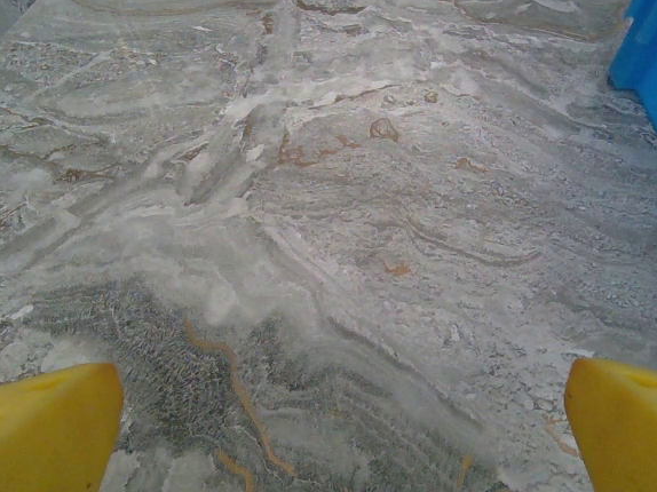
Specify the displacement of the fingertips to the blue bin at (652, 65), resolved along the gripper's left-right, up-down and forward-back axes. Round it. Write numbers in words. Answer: Right fourteen centimetres, up five centimetres, forward fifteen centimetres
